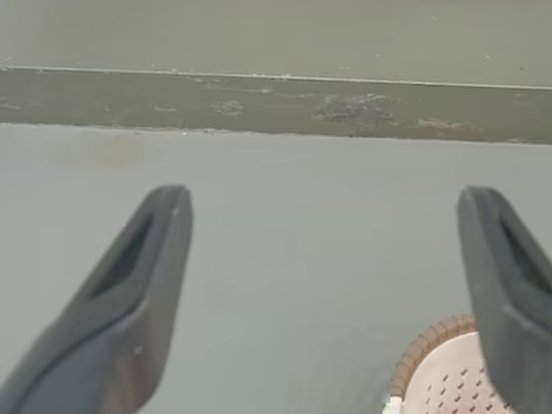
From the viewpoint of this shot, is the low step at x=387, y=26 under 1000 mm away? Return JSON. Answer: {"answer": true}
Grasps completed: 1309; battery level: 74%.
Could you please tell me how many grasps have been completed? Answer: 1309 grasps.
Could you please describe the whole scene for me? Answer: The view looks past two dark grey gripper fingers towards a smooth, pale grey surface. A scuffed grey-brown ledge or step runs across the top, and a pale pink perforated item with a brown ribbed rim is partly visible at the lower right.
What is the true 3D distance from the low step at x=387, y=26 to the surface at x=319, y=239? In millimetres, please. Return JSON. Answer: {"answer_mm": 271}
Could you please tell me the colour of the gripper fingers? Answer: The gripper fingers are dark grey.
Check whether the distance from the camera to the surface at x=319, y=239 is below 400 mm. Return JSON. Answer: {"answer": false}
the depth at the surface at x=370, y=218? In millimetres, please. Return JSON. Answer: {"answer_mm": 655}
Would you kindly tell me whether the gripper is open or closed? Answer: The gripper is open, with its two fingers spread apart.
